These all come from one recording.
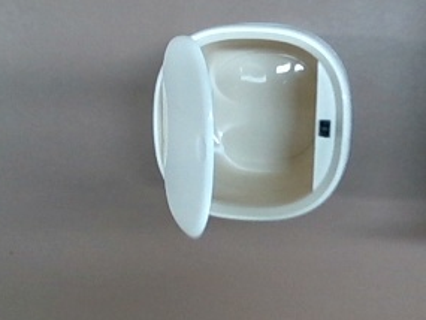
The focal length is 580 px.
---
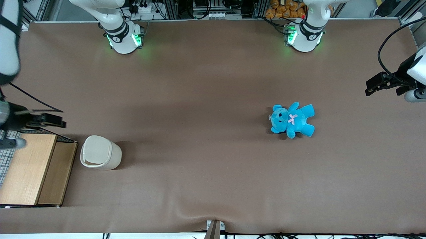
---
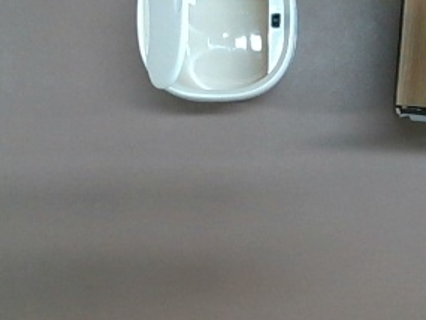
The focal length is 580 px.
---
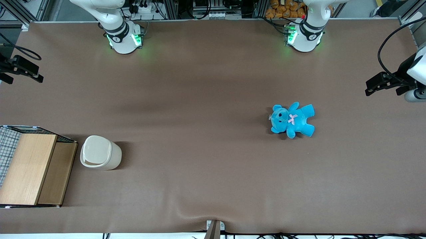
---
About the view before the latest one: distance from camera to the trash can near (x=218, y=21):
61 centimetres.
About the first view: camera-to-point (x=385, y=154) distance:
50 centimetres.
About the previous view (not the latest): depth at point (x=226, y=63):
61 centimetres.
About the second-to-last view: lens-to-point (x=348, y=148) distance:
61 centimetres.
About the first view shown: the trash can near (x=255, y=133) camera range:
51 centimetres.
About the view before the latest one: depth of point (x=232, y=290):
64 centimetres.
